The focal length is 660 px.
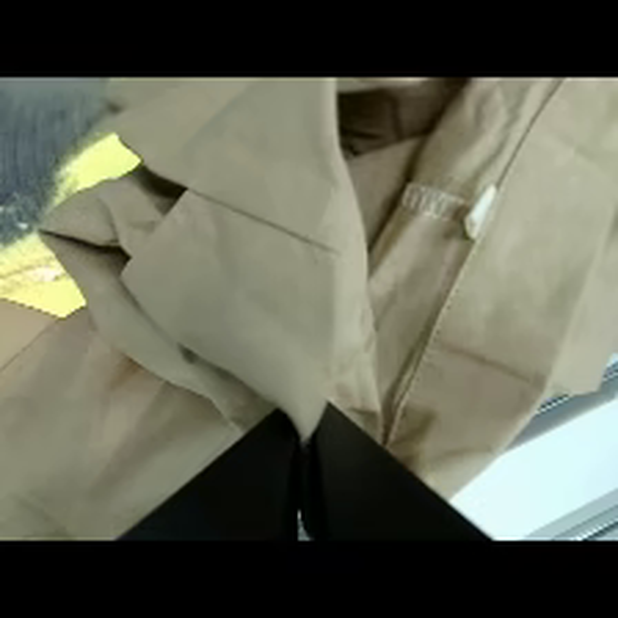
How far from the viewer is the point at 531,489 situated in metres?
0.34

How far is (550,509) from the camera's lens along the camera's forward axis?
35.3 cm

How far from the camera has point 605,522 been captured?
365mm

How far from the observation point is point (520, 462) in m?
0.34

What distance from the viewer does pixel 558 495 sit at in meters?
0.35

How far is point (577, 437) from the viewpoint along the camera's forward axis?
0.34 meters

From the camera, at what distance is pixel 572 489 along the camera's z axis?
0.35 meters
